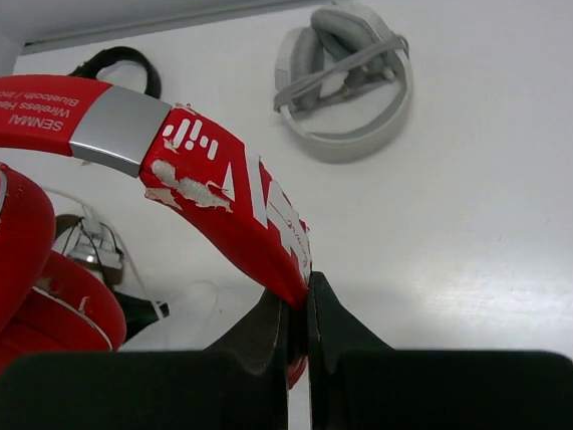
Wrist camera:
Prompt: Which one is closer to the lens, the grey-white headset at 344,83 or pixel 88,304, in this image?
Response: pixel 88,304

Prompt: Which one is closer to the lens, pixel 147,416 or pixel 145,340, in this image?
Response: pixel 147,416

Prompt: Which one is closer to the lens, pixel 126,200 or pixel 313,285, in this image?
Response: pixel 313,285

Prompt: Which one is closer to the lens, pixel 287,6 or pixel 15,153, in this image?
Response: pixel 287,6

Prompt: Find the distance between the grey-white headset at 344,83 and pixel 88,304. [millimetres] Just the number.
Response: 442

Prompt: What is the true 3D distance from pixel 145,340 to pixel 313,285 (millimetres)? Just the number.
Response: 546

